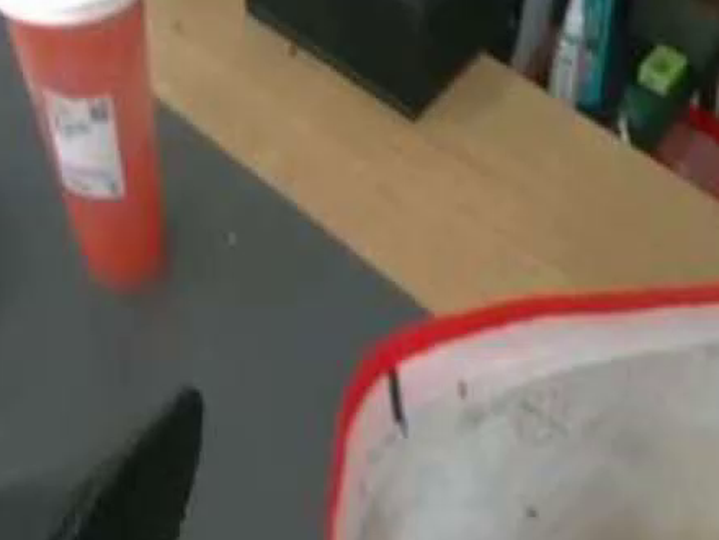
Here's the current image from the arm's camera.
Depth to the surface at (x=139, y=23), please. (in mm)
Answer: 495 mm
How much farther off is the surface at (x=154, y=54) than the surface at (x=95, y=274)? (in mm)
Answer: 162 mm
I want to know how far the surface at (x=203, y=252) is from the camera. (in mm)
Answer: 614 mm
